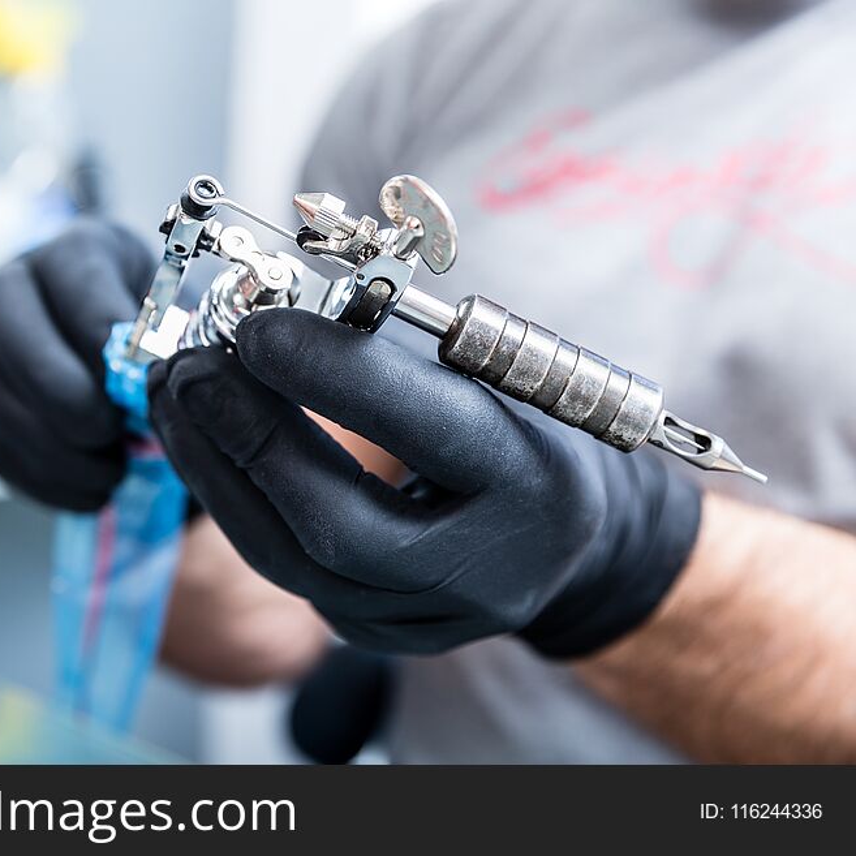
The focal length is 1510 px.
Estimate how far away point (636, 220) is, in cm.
57.7
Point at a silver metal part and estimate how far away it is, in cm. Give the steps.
Position in the image: (394, 291)
Endpoints: (164, 228), (764, 478)
Size in pixels = √((764 − 164)² + (478 − 228)²) = 650 px
True size ≈ 15.1 cm
Distance = focal length × true size / size in pixels = 1510 × 15.1 / 650 = 35.1 cm
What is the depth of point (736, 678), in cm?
50.1
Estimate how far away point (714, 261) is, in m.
0.556
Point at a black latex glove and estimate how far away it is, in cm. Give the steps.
Position in the image: (430, 532)
Endpoints: (149, 391), (669, 586)
Size in pixels = √((669 − 149)² + (586 − 391)²) = 555 px
True size ≈ 14.6 cm
Distance = focal length × true size / size in pixels = 1510 × 14.6 / 555 = 39.7 cm
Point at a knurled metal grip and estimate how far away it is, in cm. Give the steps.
Position in the image: (550, 373)
Endpoints: (451, 326), (654, 425)
Size in pixels = √((654 − 451)² + (425 − 326)²) = 226 px
True size ≈ 5.2 cm
Distance = focal length × true size / size in pixels = 1510 × 5.2 / 226 = 34.7 cm
